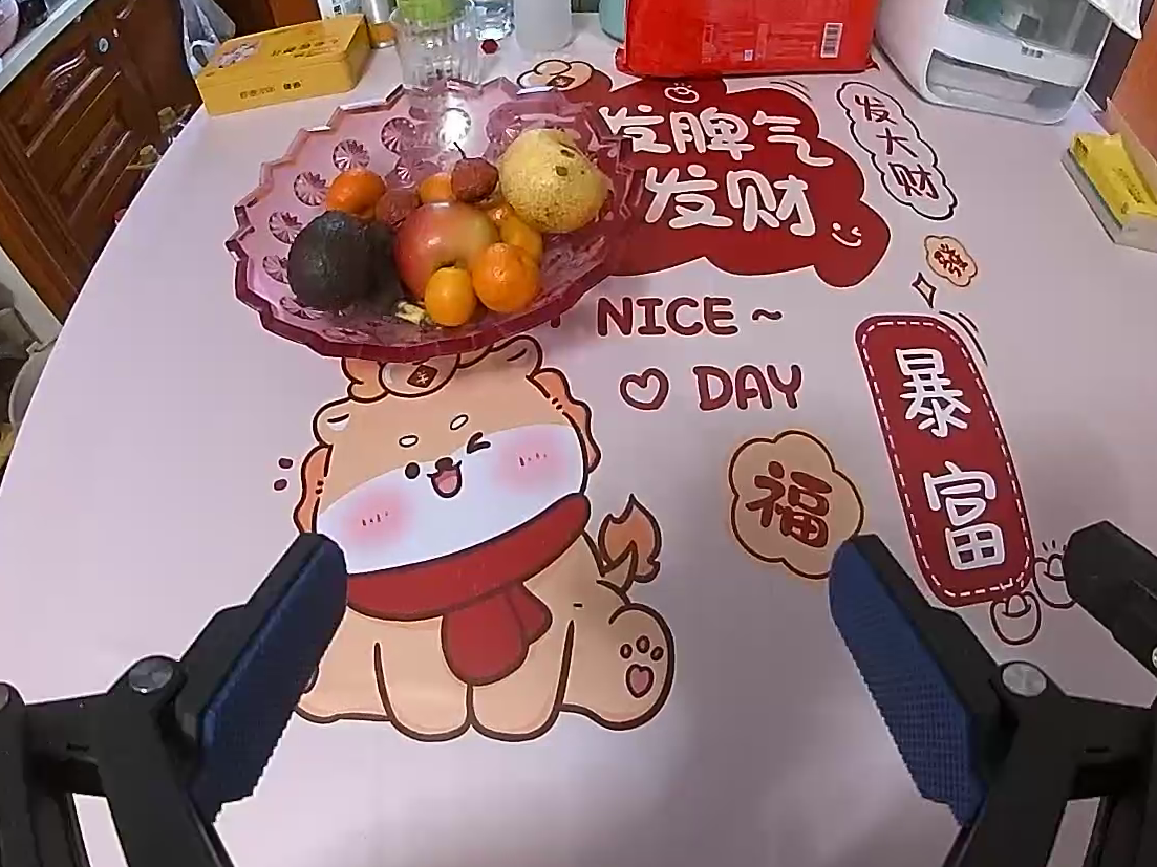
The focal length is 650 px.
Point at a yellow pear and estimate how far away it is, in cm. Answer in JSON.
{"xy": [553, 180], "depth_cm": 37.2}
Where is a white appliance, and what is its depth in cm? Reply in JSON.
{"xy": [994, 3], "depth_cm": 48.2}
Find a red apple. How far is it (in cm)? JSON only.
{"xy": [442, 241], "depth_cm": 38.4}
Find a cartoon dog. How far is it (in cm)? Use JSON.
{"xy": [477, 545], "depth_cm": 33.7}
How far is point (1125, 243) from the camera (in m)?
0.482
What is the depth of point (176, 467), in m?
0.359
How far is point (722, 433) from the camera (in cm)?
37.5
